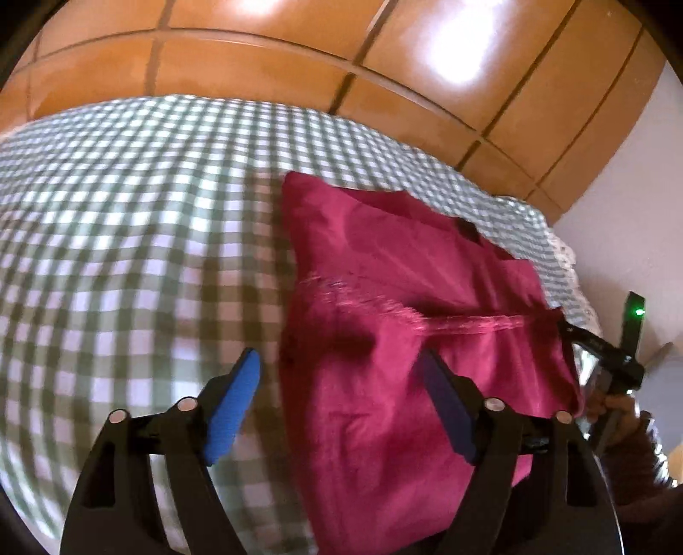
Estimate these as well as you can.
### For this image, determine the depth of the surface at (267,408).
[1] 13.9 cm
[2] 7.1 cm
[1]

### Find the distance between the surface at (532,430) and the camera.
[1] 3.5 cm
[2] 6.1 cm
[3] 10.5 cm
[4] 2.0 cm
[2]

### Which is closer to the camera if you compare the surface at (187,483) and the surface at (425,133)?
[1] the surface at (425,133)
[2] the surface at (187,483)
[2]

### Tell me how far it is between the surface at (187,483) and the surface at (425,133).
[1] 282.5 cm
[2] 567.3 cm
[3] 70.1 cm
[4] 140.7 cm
[3]

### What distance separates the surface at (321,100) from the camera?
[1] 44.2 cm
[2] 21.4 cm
[1]

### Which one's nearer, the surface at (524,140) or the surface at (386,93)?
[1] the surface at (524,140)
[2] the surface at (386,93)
[2]

